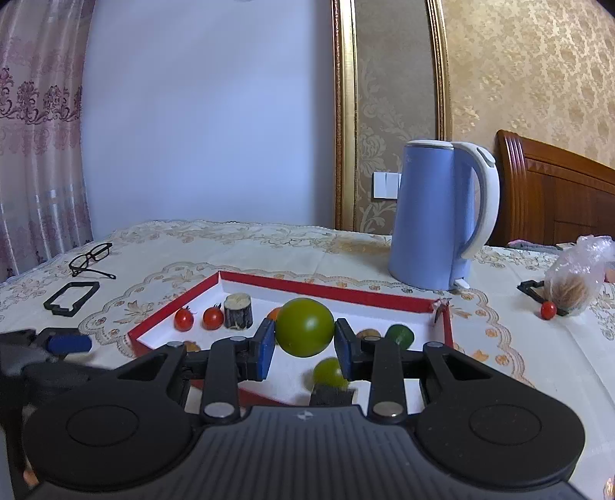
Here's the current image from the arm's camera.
Does pixel (250,187) appear closer to the camera than pixel (368,325) in this picture? Answer yes or no.
=> No
Pick the nearer of pixel (136,80) and pixel (321,475).
=> Pixel (321,475), I think.
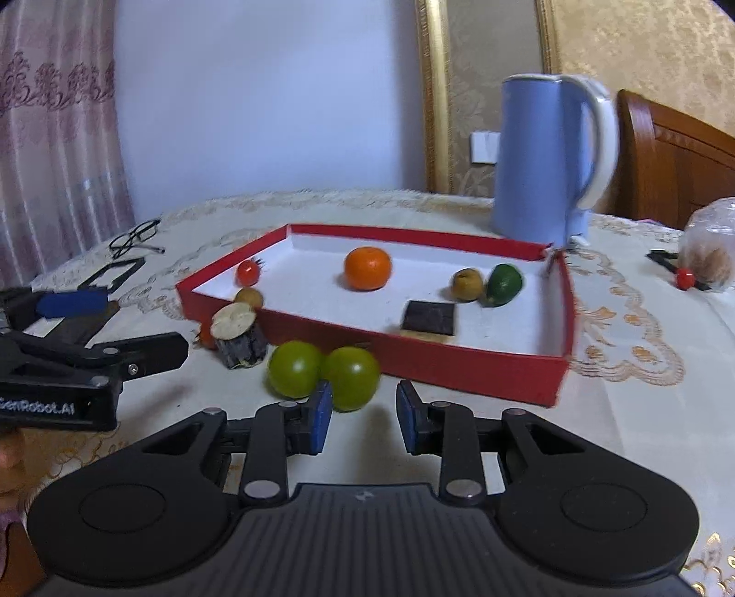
Does pixel (339,445) appear closer to the camera than pixel (472,287) in this picture? Answer yes or no.
=> Yes
Pick the nearer of pixel (72,361) and pixel (332,577).
=> Pixel (332,577), I think.
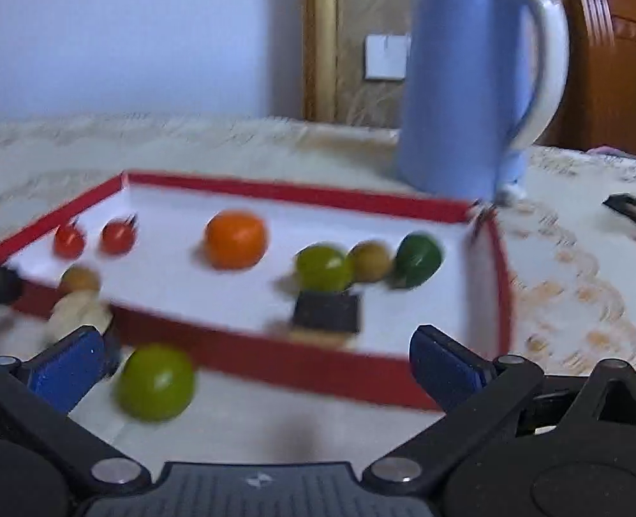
Does pixel (370,50) appear closer to the camera than pixel (57,424) in this picture? Answer yes or no.
=> No
Pick the nearer of pixel (177,153) and pixel (472,299).
=> Pixel (472,299), I think.
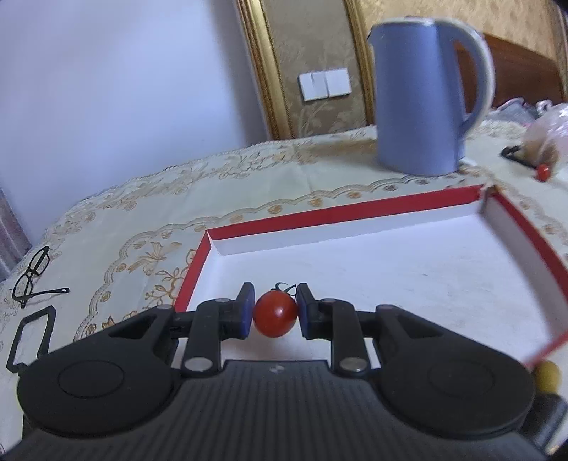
Does pixel (106,203) appear closer to the camera than pixel (228,66) in this picture? Answer yes or no.
=> Yes
Pick the nearer of pixel (377,412) and pixel (293,115).
=> Pixel (377,412), I think.
